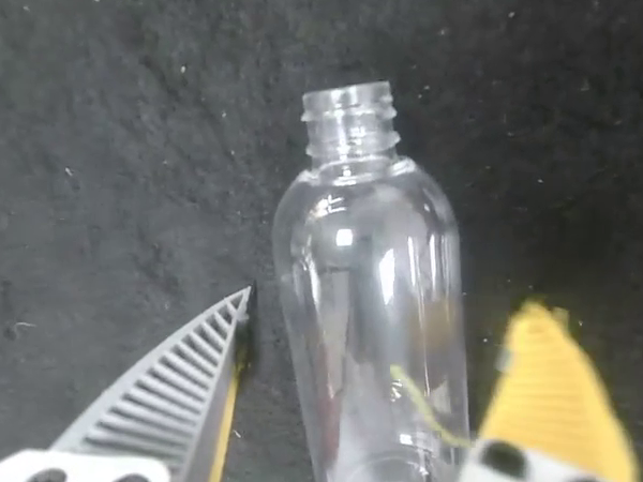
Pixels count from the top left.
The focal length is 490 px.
The camera is separated from the point at [194, 458] by 83 millimeters.
The straight-line distance between the point at [196, 106] and the point at [283, 208] is 35 millimeters.
The camera is separated from the point at [470, 65] by 115 millimeters.
